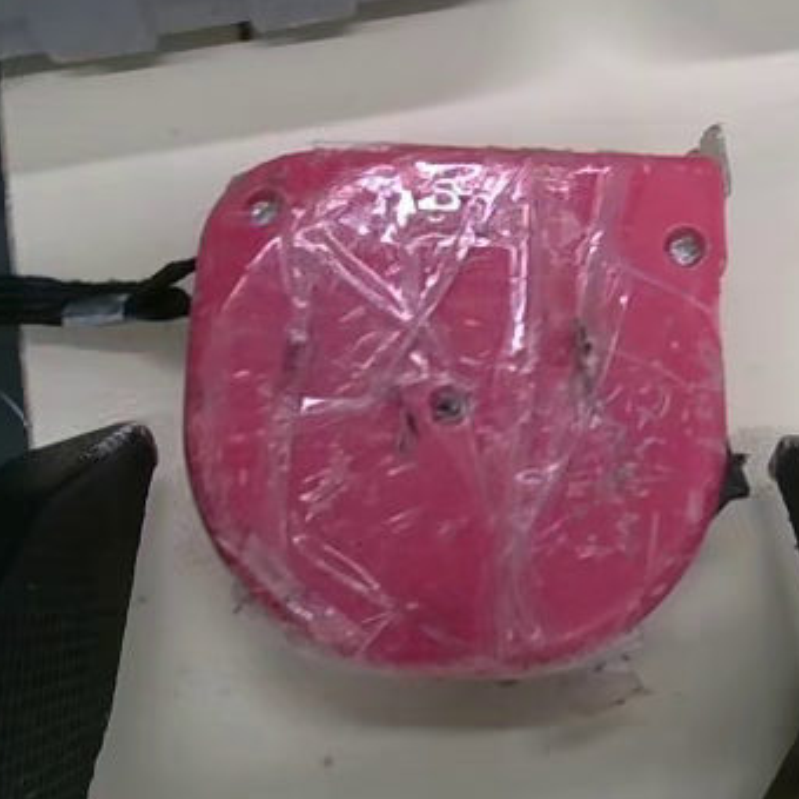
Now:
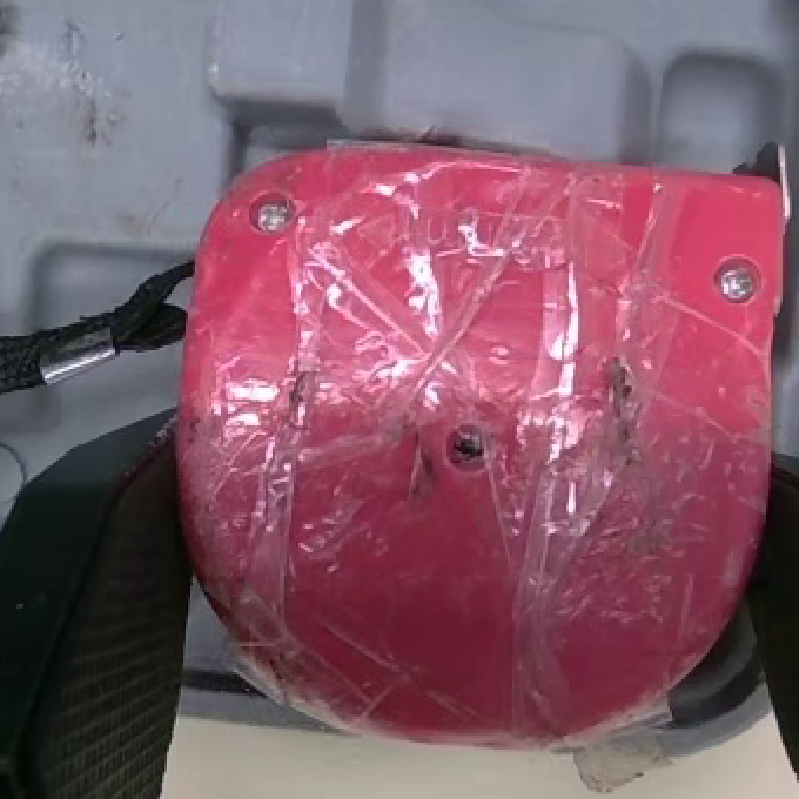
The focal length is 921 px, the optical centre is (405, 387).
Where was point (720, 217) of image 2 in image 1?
moved
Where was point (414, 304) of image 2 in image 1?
moved
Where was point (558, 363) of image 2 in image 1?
moved
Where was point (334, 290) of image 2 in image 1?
moved
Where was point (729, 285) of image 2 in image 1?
moved
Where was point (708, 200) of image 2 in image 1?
moved
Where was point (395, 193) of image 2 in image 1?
moved
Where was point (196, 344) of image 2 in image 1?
moved
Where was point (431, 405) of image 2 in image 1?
moved
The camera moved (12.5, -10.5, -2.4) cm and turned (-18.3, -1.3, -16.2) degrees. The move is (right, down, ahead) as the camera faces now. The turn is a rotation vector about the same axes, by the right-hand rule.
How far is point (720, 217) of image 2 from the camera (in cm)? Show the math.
Match in image 1: it moved, so can't triangulate
Estimated depth ≈ 9.0 cm
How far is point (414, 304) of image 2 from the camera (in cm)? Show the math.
Match in image 1: it moved, so can't triangulate
Estimated depth ≈ 8.6 cm
